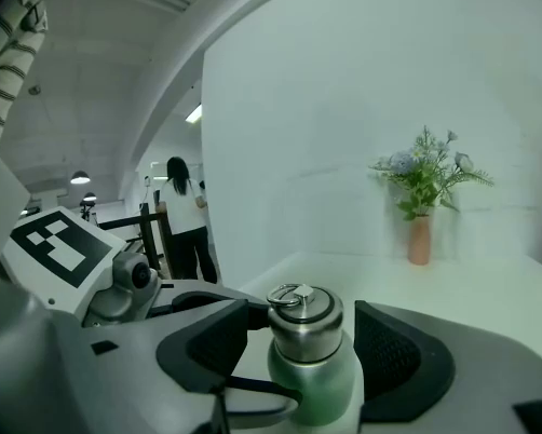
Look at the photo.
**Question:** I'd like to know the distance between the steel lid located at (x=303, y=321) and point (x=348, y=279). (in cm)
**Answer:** roughly 32.8 cm

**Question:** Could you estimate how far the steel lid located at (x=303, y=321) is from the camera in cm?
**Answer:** roughly 7.8 cm

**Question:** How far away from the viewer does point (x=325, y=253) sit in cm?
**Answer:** roughly 53.1 cm

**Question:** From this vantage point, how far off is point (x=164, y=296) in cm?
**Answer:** roughly 11.1 cm

